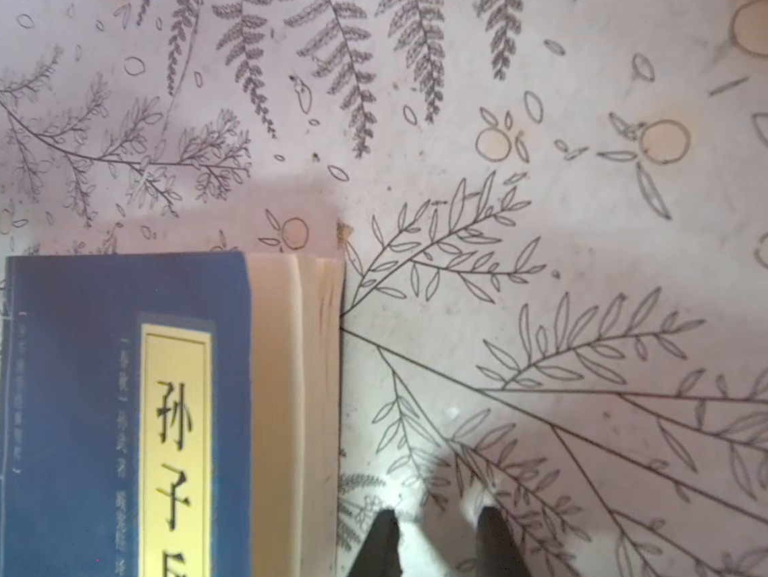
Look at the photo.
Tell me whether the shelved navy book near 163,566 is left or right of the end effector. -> Left, I think.
